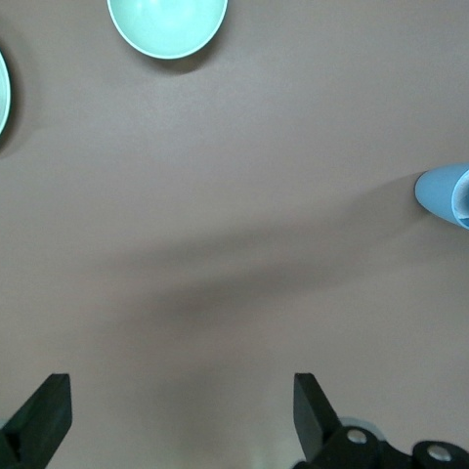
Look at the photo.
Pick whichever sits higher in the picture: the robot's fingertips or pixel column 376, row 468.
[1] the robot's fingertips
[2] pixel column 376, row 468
1
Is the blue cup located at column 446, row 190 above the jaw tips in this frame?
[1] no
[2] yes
2
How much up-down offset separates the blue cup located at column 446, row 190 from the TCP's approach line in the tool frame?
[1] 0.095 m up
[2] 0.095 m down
1
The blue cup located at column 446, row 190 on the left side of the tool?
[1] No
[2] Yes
1
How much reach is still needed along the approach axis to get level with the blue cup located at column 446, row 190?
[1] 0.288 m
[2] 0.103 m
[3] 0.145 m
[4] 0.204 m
1
